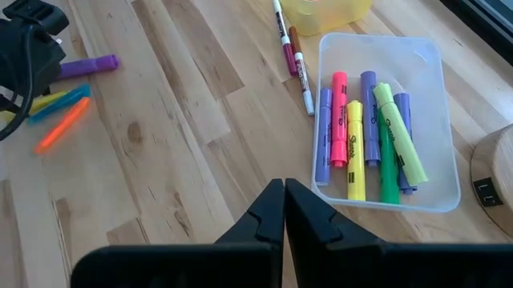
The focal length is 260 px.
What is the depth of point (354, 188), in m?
0.27
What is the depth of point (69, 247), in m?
0.28
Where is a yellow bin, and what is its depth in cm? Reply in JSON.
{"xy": [316, 16], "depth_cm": 32.7}
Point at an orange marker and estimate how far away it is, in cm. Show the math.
Location: (70, 118)
Edges: (38, 153), (89, 97)
Apparent span = √((89 − 38)² + (153 − 97)²) = 76 px
True span ≈ 9.1 cm
Depth = focal length × true span / apparent span = 260 × 9.1 / 76 = 31.1 cm
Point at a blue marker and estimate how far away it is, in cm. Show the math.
Location: (81, 92)
Edges: (28, 123), (90, 87)
Apparent span = √((90 − 28)² + (123 − 87)²) = 72 px
True span ≈ 9.0 cm
Depth = focal length × true span / apparent span = 260 × 9.0 / 72 = 32.5 cm
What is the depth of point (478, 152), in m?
0.29
